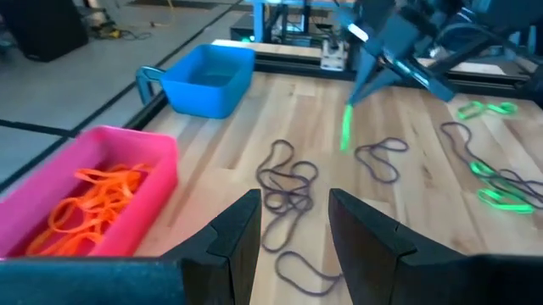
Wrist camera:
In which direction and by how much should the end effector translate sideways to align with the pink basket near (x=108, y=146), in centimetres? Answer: 23.9 centimetres to the left.
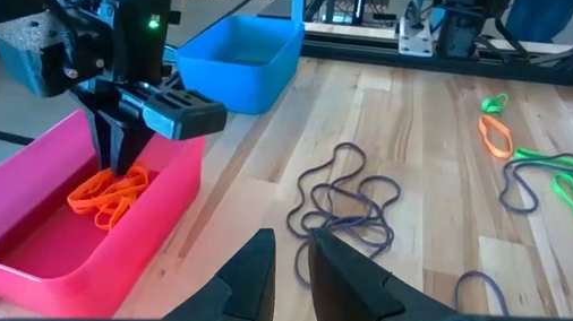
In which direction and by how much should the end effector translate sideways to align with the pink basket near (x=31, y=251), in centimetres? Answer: 19.6 centimetres to the left.
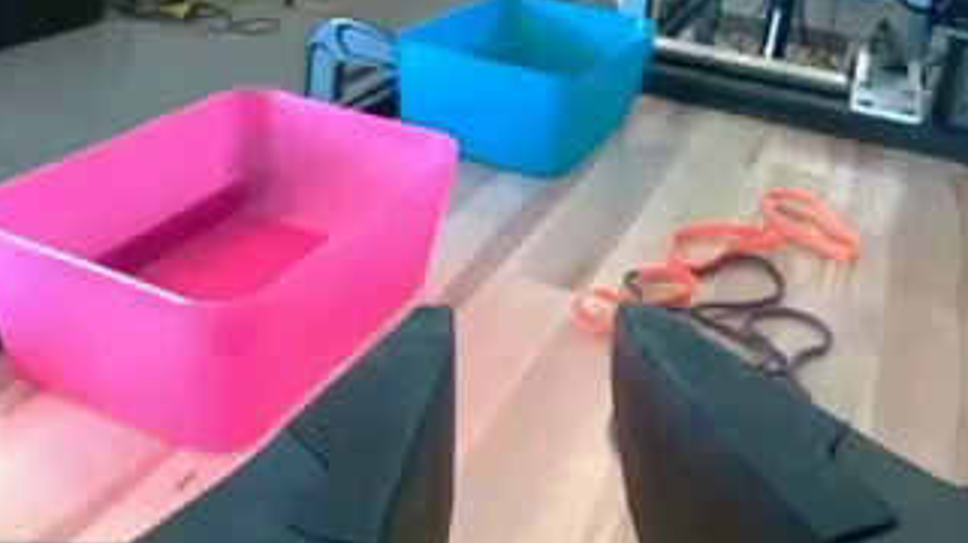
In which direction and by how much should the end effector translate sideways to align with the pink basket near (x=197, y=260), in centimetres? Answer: 13.2 centimetres to the left.
